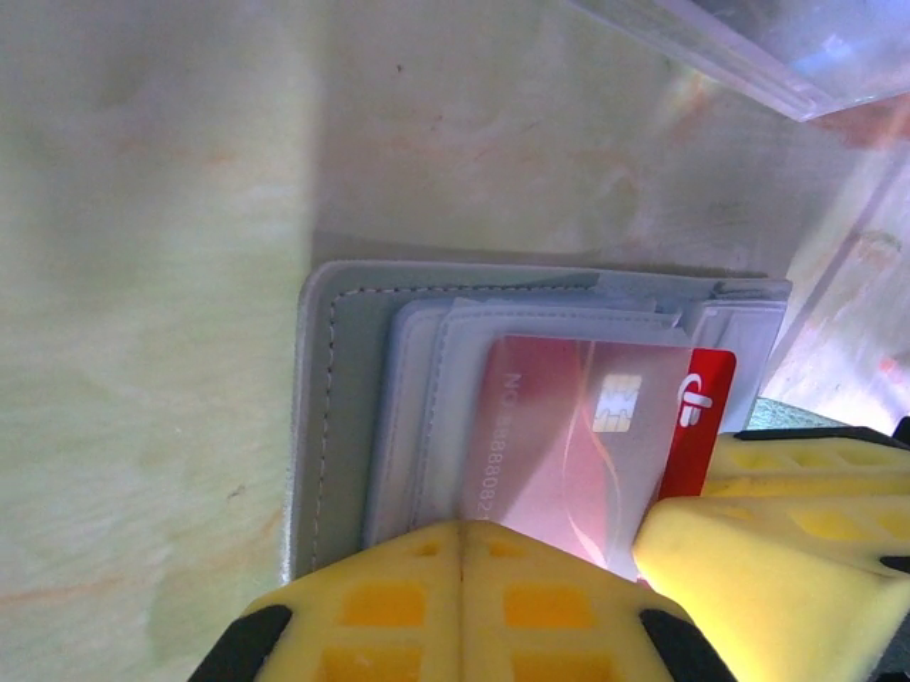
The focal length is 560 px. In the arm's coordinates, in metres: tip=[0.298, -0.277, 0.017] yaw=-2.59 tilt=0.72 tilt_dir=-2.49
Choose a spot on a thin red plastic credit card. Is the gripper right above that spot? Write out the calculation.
Thin red plastic credit card: at (605, 434)
Going straight down, the gripper lands at: (461, 515)
Error right in the image ≈ 0.027 m
Error up in the image ≈ 0.008 m
Image right, in the arm's axes = (cos(yaw), sin(yaw)) = (cos(-2.59), sin(-2.59)) = (-0.852, -0.524)
Image up, in the arm's axes = (-sin(yaw), cos(yaw)) = (0.524, -0.852)
Move = error right × image right + error up × image up = 0.027 × (-0.852, -0.524) + 0.008 × (0.524, -0.852) = (-0.019, -0.021) m
Target = tip + move = (0.298, -0.277) + (-0.019, -0.021) = (0.279, -0.298) m
Distance to move = √((-0.019)² + (-0.021)²) = 0.028 m
Lined up (within 0.02 m)? 0.028 ≥ 0.02, so no
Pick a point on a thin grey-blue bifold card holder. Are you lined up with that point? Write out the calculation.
Thin grey-blue bifold card holder: at (323, 412)
Going straight down, the gripper lands at: (461, 515)
Error right in the image ≈ -0.021 m
Error up in the image ≈ 0.026 m
Image right, in the arm's axes = (cos(yaw), sin(yaw)) = (cos(-2.59), sin(-2.59)) = (-0.852, -0.524)
Image up, in the arm's axes = (-sin(yaw), cos(yaw)) = (0.524, -0.852)
Move = error right × image right + error up × image up = -0.021 × (-0.852, -0.524) + 0.026 × (0.524, -0.852) = (0.032, -0.011) m
Target = tip + move = (0.298, -0.277) + (0.032, -0.011) = (0.330, -0.288) m
Distance to move = √(0.032² + (-0.011)²) = 0.034 m
Lined up (within 0.02 m)? 0.034 ≥ 0.02, so no
